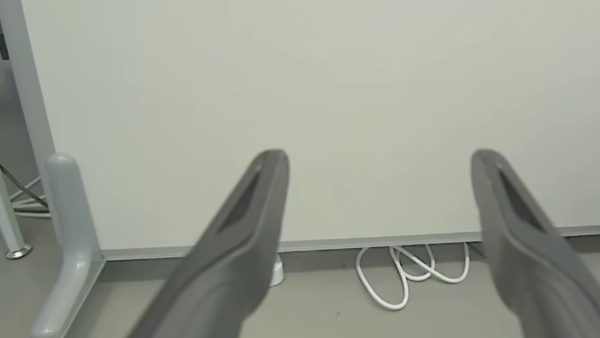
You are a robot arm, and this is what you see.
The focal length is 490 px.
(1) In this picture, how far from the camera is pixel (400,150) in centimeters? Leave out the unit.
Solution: 71.3
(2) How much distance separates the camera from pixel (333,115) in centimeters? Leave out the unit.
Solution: 68.7
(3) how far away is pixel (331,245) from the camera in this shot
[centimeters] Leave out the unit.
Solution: 80.1
